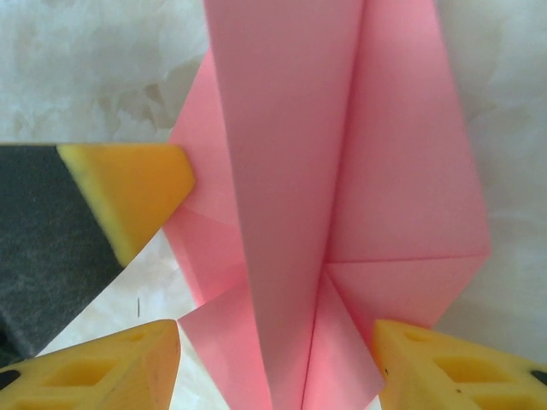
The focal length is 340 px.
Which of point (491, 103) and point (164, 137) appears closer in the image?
point (491, 103)

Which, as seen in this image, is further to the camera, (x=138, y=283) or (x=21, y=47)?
(x=21, y=47)

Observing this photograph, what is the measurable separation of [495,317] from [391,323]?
0.032m

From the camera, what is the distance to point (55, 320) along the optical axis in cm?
8.0

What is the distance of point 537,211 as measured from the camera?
8.5 cm

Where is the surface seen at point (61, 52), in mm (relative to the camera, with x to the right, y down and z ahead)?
(-116, -85, 181)

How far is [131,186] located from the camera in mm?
91

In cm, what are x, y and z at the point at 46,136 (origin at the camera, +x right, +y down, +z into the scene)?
(-13.4, -4.3, 19.7)

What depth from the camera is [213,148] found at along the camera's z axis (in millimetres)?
108

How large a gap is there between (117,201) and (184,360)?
3.97 inches

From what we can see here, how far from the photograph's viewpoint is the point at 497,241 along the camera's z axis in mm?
90

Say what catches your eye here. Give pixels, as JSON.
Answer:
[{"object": "plane", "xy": [291, 171]}]

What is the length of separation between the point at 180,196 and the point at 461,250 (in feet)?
0.268

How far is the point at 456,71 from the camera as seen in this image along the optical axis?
0.298ft

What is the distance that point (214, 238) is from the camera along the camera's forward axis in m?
0.116

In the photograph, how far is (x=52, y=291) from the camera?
7.9 cm

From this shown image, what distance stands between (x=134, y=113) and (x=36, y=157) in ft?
0.285
